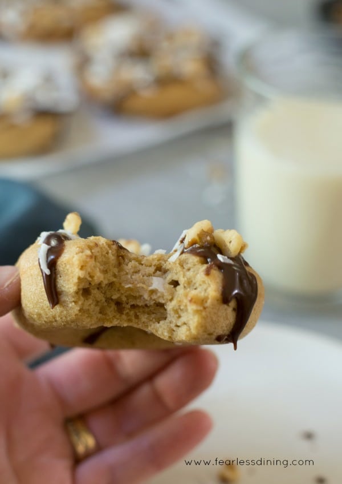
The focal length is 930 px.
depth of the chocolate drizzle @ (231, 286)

27.3cm

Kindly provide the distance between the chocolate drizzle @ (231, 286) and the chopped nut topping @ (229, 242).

1.7cm

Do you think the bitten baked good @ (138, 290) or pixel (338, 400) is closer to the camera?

the bitten baked good @ (138, 290)

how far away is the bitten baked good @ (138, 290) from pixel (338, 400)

15.1cm

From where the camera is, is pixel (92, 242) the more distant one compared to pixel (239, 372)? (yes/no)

no

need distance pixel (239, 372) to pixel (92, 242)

15.7cm

